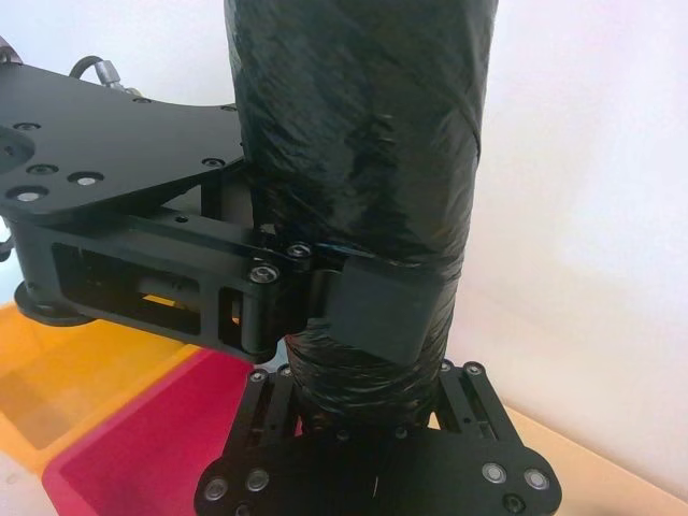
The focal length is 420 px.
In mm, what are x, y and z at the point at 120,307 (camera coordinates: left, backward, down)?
(48, -90, 11)

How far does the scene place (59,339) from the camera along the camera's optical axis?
433mm

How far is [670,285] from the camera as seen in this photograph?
0.241 metres

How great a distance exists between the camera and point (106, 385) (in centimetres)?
40.2

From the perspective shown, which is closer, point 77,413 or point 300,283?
point 300,283

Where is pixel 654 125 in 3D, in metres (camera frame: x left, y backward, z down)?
(-0.159, -0.216, -0.069)

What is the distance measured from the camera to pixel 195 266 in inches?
3.15

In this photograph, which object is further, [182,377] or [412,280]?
[182,377]

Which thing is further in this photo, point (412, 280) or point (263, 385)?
point (263, 385)

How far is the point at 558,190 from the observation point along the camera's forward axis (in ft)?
0.835

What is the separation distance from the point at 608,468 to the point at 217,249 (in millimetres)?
326

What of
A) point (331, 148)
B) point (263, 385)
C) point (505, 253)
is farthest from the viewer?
point (505, 253)

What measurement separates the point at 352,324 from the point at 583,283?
0.756 ft

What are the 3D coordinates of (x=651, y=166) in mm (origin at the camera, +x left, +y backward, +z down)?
(-163, -223, -49)

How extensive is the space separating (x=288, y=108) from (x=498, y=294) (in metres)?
0.267

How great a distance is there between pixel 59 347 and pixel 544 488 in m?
0.475

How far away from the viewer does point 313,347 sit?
0.354 feet

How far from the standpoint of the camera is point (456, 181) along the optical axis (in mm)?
85

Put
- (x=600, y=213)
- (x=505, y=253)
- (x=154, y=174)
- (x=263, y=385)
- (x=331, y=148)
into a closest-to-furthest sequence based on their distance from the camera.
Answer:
1. (x=331, y=148)
2. (x=154, y=174)
3. (x=263, y=385)
4. (x=600, y=213)
5. (x=505, y=253)

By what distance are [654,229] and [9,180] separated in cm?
28.4

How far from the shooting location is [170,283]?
0.287ft

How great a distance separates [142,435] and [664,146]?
39.3cm

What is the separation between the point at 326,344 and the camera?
0.105 meters
